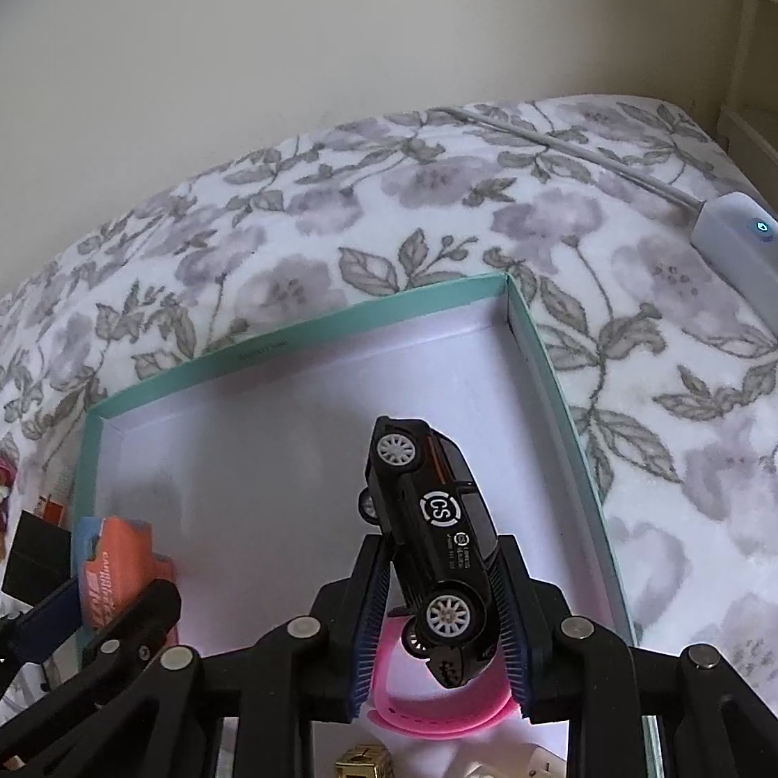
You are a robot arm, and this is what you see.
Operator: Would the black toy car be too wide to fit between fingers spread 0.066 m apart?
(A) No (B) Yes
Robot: A
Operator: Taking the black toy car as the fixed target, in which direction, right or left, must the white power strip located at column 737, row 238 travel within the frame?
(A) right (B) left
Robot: B
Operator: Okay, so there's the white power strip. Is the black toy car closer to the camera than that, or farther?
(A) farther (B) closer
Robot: B
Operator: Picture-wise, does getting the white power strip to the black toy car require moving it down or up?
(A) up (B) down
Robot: B
